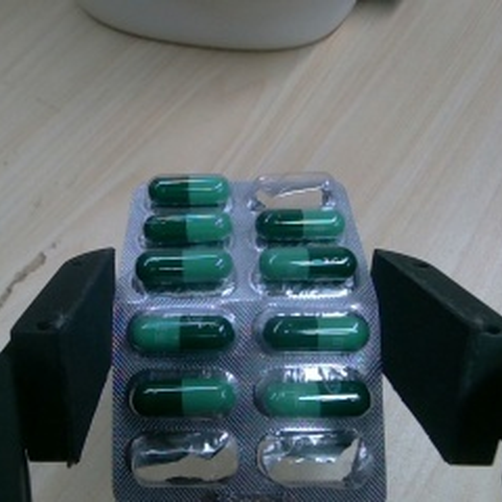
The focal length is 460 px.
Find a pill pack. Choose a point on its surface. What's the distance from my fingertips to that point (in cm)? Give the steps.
Where the fingertips would meet: pixel (241, 281), depth ≈ 11.4 cm
Pill pack: pixel (249, 421), depth ≈ 8.0 cm
Ahead = object depth - fingertip depth = 8.0 - 11.4 = -3.4 cm
Right of the fingertips ≈ -0.1 cm
Down from the fingertips ≈ 2.3 cm
Straight-line distance = √(ahead² + right² + down²) = √((-3.4)² + (-0.1)² + 2.3²) = 4.1 cm
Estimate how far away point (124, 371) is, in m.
0.08
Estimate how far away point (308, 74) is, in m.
0.25
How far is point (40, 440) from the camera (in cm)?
7.2
